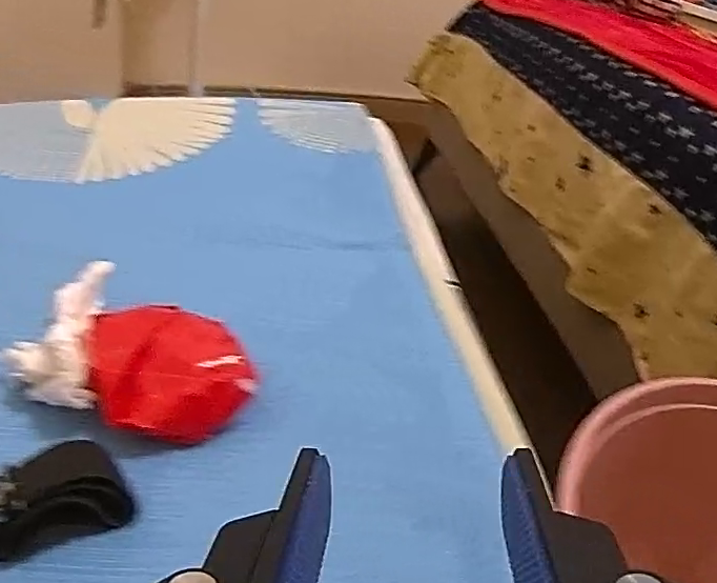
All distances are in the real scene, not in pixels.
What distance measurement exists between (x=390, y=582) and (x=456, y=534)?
32 millimetres

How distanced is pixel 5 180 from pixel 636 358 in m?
0.558

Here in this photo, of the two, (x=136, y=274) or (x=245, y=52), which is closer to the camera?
(x=136, y=274)

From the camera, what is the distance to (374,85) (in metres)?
1.634

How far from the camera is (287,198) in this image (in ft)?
1.499

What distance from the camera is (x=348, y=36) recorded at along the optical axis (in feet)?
5.077

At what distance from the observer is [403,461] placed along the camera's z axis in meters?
0.257

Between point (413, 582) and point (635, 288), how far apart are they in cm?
43.4

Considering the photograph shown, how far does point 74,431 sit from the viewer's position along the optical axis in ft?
0.846

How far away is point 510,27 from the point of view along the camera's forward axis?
905 millimetres

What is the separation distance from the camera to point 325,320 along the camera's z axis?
1.120ft

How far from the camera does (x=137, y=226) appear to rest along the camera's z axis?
0.414 metres

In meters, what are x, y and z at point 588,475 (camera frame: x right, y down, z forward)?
(0.110, 0.089, 0.292)

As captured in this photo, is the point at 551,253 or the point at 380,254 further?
the point at 551,253

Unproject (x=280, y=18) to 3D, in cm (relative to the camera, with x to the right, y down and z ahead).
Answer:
(-20.2, -66.8, 149.0)

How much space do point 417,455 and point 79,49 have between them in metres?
1.136

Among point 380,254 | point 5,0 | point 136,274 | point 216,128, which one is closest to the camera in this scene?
point 136,274

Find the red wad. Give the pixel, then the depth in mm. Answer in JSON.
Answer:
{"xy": [170, 377], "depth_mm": 260}
